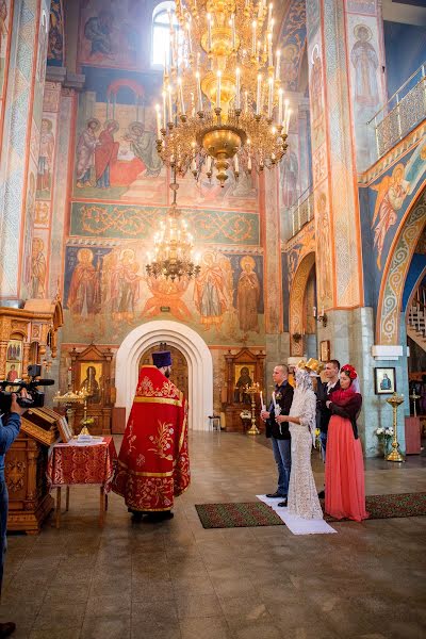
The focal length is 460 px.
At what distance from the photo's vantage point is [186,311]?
15742 millimetres

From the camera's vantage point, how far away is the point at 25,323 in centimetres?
860

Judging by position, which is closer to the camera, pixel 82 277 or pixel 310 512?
pixel 310 512

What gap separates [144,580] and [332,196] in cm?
891

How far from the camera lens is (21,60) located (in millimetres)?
9242

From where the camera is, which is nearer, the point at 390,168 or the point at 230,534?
the point at 230,534

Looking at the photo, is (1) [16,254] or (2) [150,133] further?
(2) [150,133]

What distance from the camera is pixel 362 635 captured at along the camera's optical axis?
2568 mm

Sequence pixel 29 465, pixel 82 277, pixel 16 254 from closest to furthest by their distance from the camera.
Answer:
pixel 29 465
pixel 16 254
pixel 82 277

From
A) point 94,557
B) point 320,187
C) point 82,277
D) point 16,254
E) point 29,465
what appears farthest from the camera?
point 82,277

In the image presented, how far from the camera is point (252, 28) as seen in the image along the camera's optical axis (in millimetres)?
7035

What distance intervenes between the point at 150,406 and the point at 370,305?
20.4 ft

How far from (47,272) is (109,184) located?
12.6 feet

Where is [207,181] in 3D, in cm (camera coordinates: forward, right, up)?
(1670, -21, 501)

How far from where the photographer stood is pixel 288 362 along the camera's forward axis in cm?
1510

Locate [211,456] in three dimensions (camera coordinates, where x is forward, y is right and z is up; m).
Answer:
(9.48, -0.03, -2.82)

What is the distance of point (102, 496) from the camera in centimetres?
455

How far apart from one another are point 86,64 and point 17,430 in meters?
17.8

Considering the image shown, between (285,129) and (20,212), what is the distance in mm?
5162

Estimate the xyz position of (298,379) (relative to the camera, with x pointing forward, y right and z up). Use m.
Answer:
(4.99, 0.93, -0.65)

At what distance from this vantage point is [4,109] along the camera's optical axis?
8836 millimetres

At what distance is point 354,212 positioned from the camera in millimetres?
9836

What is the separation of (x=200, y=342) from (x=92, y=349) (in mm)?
3554
